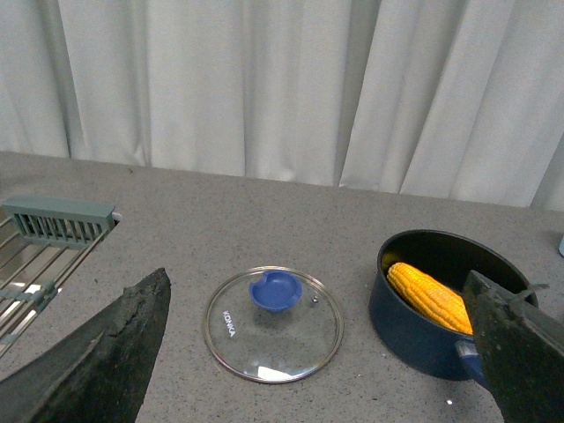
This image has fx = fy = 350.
Operator: If the lid slid into the corn, which way would the corn get knocked from the camera's view, left or right?
Robot: right
Operator: If the two objects switched spots, which would shift right in the camera's view, the lid or the corn?
Robot: the lid
